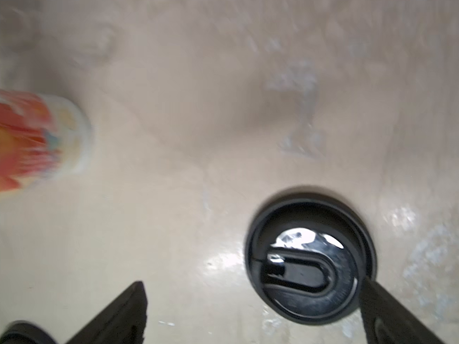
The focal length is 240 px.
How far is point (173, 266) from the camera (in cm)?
19.8
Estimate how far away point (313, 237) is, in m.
0.151
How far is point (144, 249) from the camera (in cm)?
20.1
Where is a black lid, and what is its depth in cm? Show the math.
Location: (309, 247)
Opposite edges: (276, 310), (342, 203)
Size in pixels = √((342 - 276)² + (310 - 203)²) = 126 px
Real size ≈ 8.3 cm
Distance from the camera = focal length · real size / size in pixels = 240 · 8.3 / 126 = 15.8 cm
